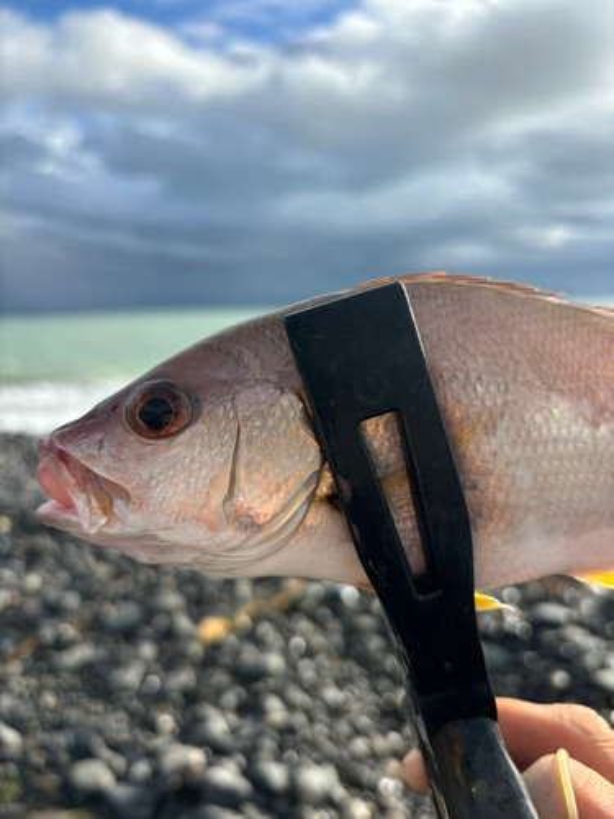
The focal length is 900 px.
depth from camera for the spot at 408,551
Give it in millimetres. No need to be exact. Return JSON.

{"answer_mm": 401}

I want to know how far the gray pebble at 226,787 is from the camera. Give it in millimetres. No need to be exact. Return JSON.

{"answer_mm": 707}

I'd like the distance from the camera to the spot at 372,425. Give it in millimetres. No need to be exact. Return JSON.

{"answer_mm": 398}

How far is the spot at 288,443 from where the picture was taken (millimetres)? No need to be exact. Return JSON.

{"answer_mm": 406}

